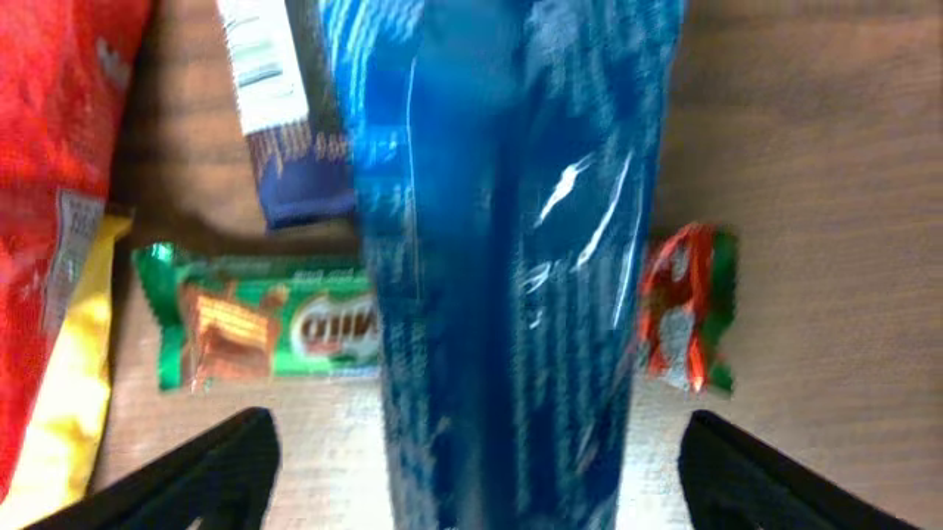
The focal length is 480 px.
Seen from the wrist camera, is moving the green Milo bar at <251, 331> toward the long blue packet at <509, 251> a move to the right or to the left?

right

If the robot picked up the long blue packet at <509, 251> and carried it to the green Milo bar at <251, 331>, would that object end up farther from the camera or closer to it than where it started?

farther

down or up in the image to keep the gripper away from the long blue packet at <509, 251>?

down

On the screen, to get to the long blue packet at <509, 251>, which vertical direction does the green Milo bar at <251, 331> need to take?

up

